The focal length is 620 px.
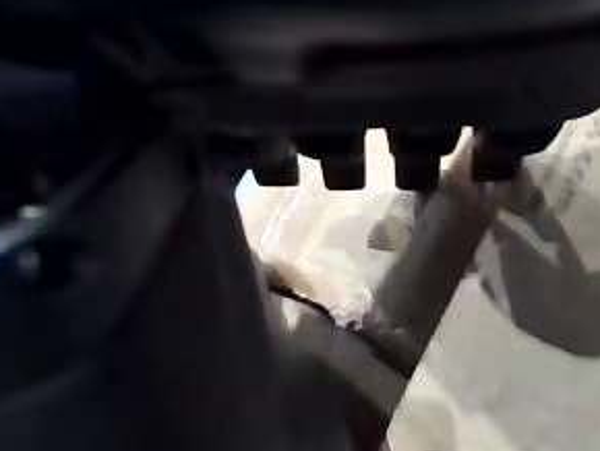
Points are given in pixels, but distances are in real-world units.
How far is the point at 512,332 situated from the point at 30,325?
0.095 m

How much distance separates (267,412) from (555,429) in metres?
0.060

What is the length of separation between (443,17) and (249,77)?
1.8 cm

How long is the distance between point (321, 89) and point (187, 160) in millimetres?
15

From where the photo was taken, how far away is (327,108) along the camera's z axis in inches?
2.51

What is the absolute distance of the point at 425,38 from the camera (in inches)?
2.25

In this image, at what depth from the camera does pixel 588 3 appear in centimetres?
5.2

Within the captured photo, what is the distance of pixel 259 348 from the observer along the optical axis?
7.2cm

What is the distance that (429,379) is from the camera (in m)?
0.127

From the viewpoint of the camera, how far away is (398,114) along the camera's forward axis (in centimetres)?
6.7

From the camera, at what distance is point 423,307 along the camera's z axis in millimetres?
138

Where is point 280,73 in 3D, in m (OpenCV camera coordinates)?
(-0.002, -0.014, 0.058)

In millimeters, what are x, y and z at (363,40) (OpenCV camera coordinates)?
(6, -17, 56)

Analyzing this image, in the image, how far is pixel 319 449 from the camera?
0.095 m

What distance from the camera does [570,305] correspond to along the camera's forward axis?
114 millimetres

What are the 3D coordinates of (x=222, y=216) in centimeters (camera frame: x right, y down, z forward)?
(-0.8, -0.1, 6.8)

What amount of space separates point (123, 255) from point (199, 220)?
0.011m
